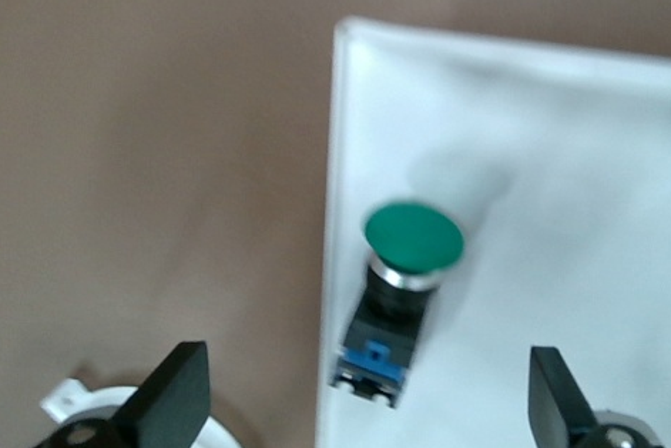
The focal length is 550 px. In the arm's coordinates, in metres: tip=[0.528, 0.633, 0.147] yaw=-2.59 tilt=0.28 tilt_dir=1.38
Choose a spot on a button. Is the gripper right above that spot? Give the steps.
Button: pixel (402, 287)
Where the gripper would land: (401, 283)
Error right in the image: about 0.000 m
Error up in the image: about -0.004 m
Image right, in the arm's axes = (cos(yaw), sin(yaw)) = (cos(-2.59), sin(-2.59)) = (-0.852, -0.524)
Image up, in the arm's axes = (-sin(yaw), cos(yaw)) = (0.524, -0.852)
Move = error right * image right + error up * image up = 0.000 * (-0.852, -0.524) + (-0.004) * (0.524, -0.852) = (-0.002, 0.003) m
Goal = tip + move = (0.528, 0.633) + (-0.002, 0.003) = (0.526, 0.636) m
Distance to move = sqrt((-0.002)^2 + 0.003^2) = 0.004 m
Lined up (within 0.02 m)? 0.004 < 0.02, so yes
